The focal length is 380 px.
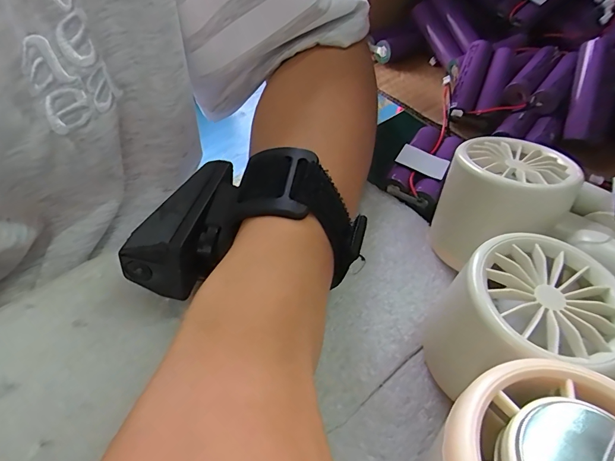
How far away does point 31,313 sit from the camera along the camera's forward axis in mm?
170

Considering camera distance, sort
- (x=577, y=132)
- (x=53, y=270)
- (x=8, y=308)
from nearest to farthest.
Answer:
(x=8, y=308)
(x=53, y=270)
(x=577, y=132)

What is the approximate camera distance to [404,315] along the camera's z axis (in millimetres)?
181

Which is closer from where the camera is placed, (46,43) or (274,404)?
(274,404)

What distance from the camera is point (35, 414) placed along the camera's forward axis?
0.144 m

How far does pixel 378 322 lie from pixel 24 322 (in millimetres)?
155

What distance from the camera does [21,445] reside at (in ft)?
0.453

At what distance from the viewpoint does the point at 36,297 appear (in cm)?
17.5

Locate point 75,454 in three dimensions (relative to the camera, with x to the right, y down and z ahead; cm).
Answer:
(-8.3, 8.0, 13.8)

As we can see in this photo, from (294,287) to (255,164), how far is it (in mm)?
58

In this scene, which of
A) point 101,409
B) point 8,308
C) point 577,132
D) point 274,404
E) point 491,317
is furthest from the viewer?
point 577,132

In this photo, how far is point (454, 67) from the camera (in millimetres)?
310

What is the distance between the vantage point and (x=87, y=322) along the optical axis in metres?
0.168

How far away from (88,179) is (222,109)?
0.094m

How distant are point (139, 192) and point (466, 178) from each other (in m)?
0.179

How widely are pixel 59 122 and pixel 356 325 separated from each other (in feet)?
0.521

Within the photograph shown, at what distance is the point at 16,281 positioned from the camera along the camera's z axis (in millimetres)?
207

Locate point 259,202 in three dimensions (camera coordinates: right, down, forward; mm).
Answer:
(-18, -10, 140)

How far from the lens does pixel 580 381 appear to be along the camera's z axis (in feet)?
0.328

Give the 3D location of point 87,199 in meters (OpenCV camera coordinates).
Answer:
(-0.119, -0.016, 0.208)

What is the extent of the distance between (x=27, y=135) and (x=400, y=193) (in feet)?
0.619

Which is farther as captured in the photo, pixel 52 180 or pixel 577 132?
pixel 577 132

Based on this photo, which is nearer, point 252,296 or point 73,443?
point 252,296
